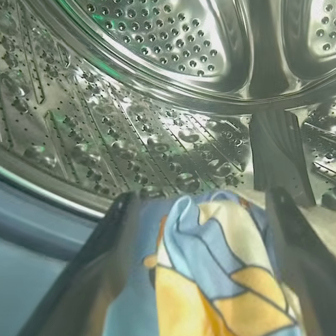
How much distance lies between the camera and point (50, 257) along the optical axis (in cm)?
16.5

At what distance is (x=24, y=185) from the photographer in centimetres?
17.9

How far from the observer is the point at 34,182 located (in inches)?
7.29

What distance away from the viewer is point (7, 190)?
0.561 ft
